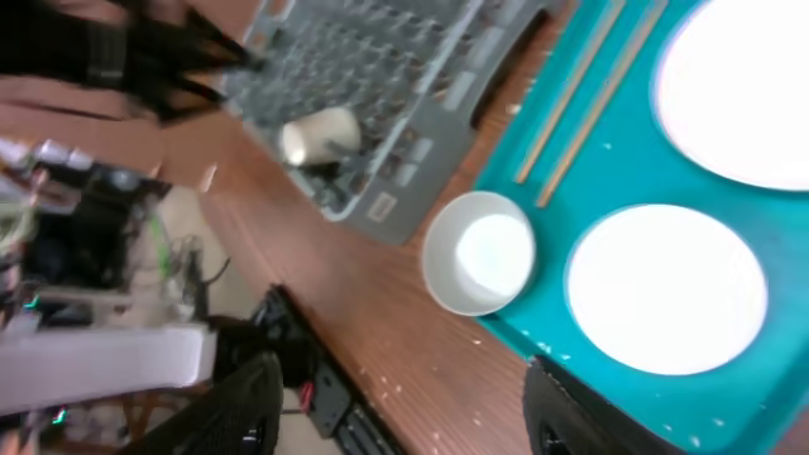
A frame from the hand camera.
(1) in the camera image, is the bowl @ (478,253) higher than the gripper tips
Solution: Yes
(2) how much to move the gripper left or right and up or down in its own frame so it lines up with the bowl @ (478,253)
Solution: 0.080 metres right and 0.137 metres down
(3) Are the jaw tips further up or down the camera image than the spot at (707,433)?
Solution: Up
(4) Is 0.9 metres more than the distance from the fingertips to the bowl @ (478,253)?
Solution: Yes
